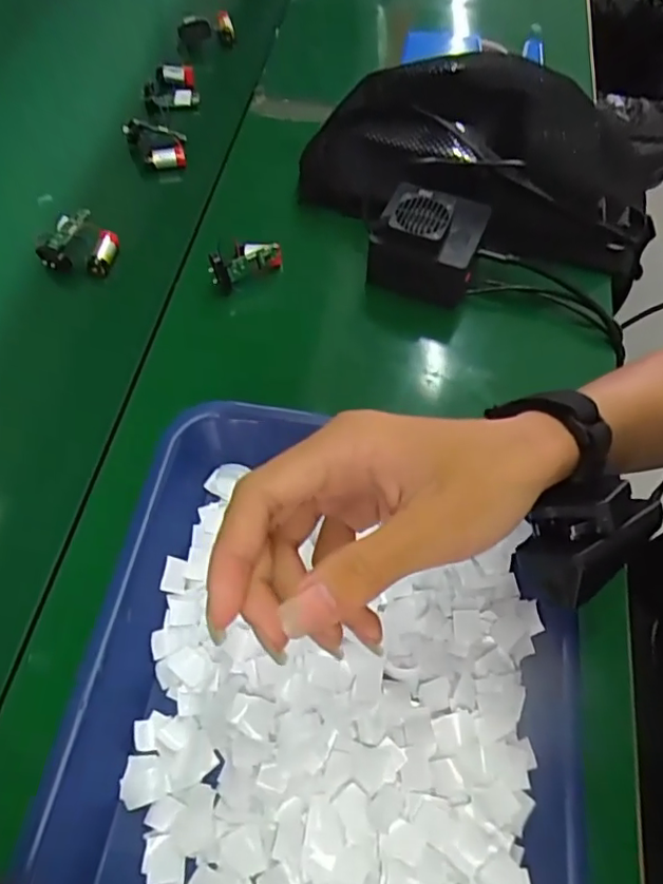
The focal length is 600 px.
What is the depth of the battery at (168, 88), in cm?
58.4
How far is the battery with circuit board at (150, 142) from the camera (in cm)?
53.8
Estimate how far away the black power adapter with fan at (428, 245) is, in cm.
46.0
